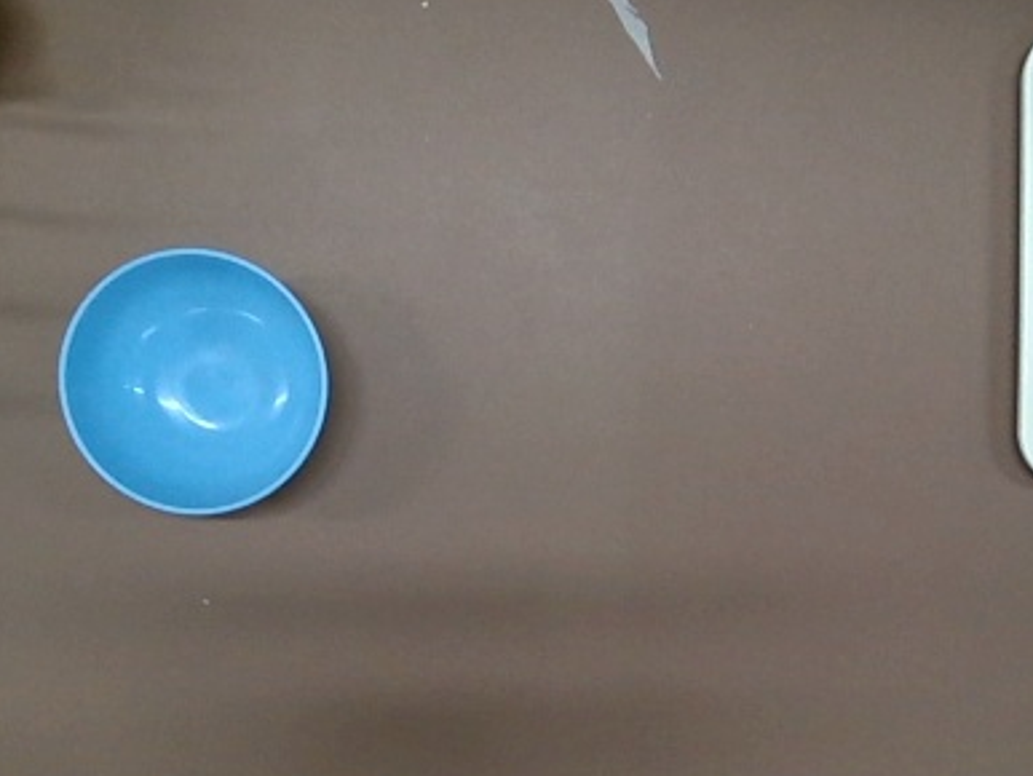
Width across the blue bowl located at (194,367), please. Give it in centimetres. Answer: Best guess: 13.4 cm.
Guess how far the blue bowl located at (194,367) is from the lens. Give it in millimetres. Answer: Depth: 567 mm.
